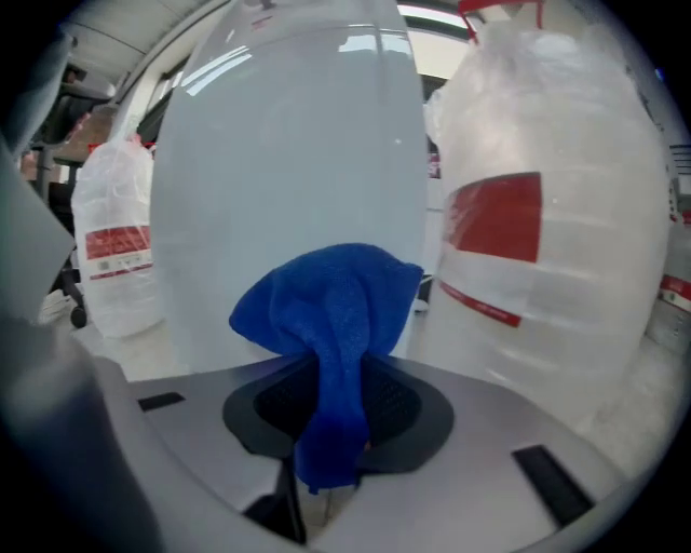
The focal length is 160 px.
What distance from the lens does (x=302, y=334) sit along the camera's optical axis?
101mm

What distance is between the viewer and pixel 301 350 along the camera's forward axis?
0.105 m

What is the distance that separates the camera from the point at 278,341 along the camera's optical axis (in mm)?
110

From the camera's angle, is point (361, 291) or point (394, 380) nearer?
point (394, 380)

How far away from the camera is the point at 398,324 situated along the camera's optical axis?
109 millimetres

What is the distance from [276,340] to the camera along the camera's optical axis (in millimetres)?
110

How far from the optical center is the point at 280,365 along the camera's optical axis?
0.081 m

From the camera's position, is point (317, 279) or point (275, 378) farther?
point (317, 279)

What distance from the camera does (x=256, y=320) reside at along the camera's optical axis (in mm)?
111

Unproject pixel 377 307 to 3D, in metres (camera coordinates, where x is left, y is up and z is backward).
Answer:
(-0.023, -0.022, -0.107)

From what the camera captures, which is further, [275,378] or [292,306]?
[292,306]

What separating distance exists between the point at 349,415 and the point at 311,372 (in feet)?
0.142

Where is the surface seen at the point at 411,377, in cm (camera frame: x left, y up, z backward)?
(-3.4, -5.1, -6.9)

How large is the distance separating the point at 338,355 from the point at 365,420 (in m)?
0.052

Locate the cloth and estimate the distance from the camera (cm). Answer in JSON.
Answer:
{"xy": [334, 325], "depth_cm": 10.1}

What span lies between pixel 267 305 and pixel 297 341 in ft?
0.114

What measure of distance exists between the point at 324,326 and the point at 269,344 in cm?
4.8

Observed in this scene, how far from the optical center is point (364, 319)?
0.332 ft
